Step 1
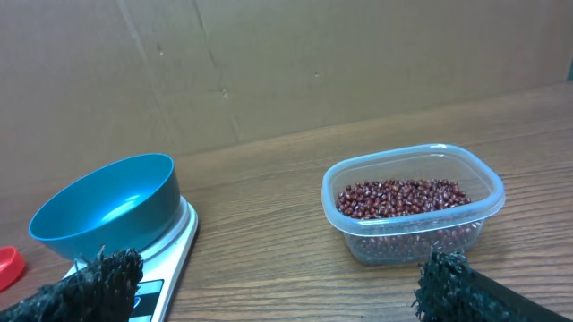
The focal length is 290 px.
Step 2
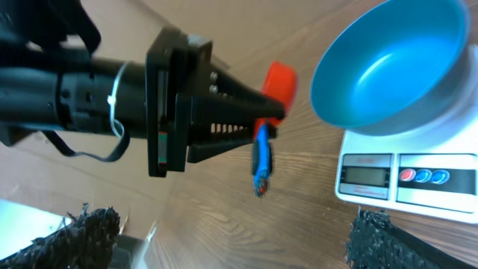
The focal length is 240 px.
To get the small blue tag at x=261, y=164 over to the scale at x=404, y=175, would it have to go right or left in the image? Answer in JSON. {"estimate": "right"}
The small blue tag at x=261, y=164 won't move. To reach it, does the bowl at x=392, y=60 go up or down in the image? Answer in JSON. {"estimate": "down"}
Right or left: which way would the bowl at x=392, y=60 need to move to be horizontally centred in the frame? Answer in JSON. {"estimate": "left"}
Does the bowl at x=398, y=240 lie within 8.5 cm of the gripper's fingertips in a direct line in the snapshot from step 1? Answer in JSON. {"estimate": false}
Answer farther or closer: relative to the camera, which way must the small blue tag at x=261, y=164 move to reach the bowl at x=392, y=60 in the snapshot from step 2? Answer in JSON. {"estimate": "farther"}
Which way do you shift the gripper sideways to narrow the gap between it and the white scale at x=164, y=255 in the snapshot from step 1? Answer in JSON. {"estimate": "left"}
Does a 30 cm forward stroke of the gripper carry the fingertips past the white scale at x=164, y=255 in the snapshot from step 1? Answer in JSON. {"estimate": true}
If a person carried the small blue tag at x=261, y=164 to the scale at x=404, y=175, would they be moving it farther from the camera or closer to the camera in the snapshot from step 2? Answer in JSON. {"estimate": "farther"}
